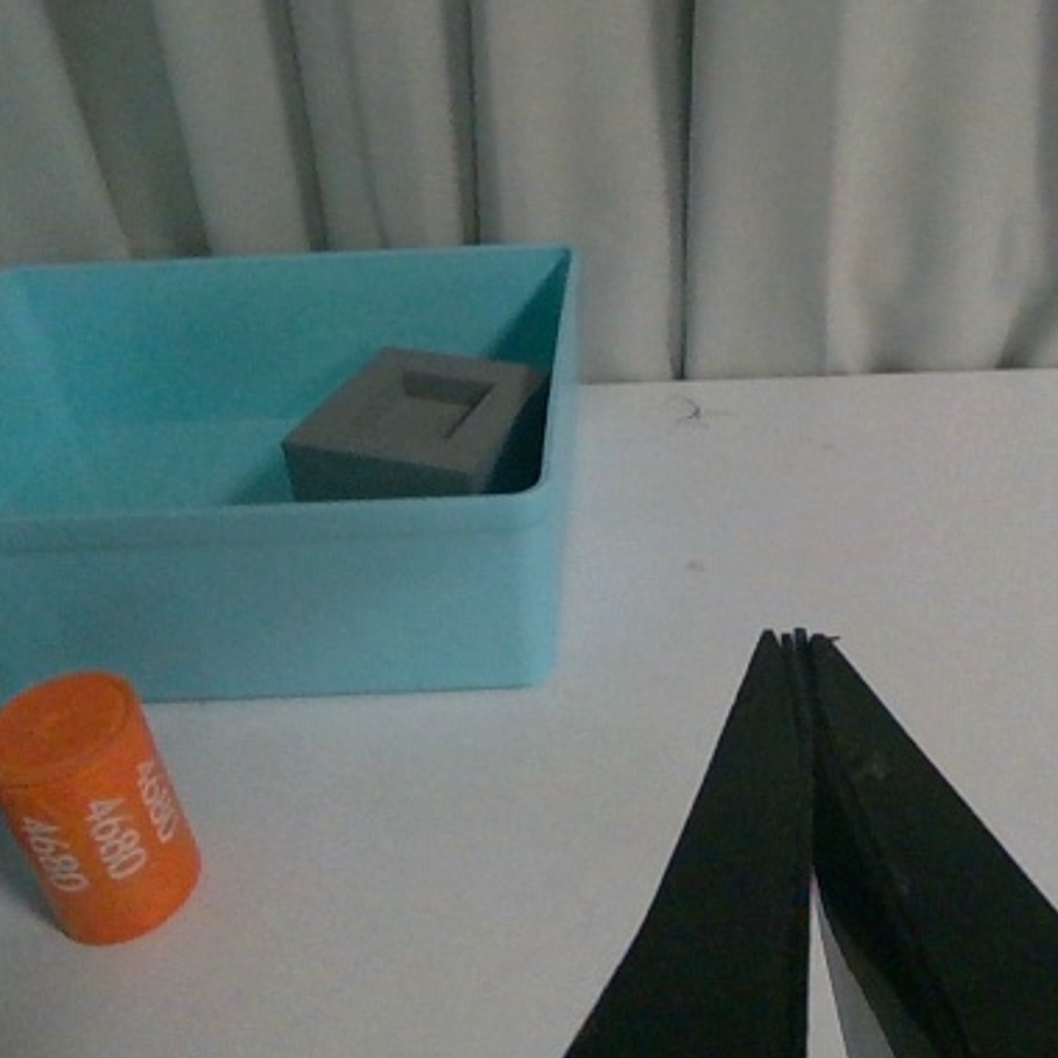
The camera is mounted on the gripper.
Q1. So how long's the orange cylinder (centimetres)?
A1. A ruler laid along the orange cylinder would read about 9.1 centimeters.

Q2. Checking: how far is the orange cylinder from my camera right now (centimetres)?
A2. The image puts the orange cylinder at a depth of 32.8 centimeters.

